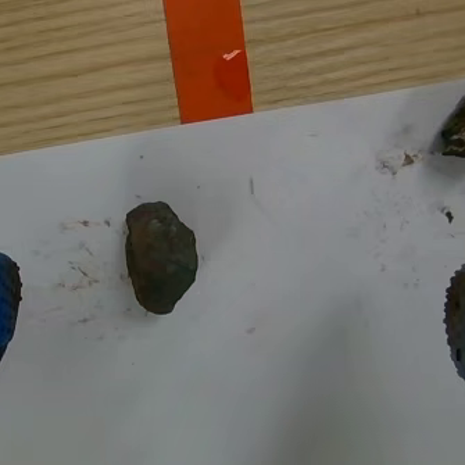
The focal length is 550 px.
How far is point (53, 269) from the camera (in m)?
0.162
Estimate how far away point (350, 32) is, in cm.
15.3
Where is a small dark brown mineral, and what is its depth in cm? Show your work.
Pixel: (161, 247)
Edges: (154, 203), (169, 312)
Span in pixels = sqrt((169 - 154)**2 + (312 - 203)**2) = 110 px
True span ~ 3.1 cm
Distance from the camera = focal length * true span / span in pixels = 550 * 3.1 / 110 = 15.5 cm
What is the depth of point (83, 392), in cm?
17.3
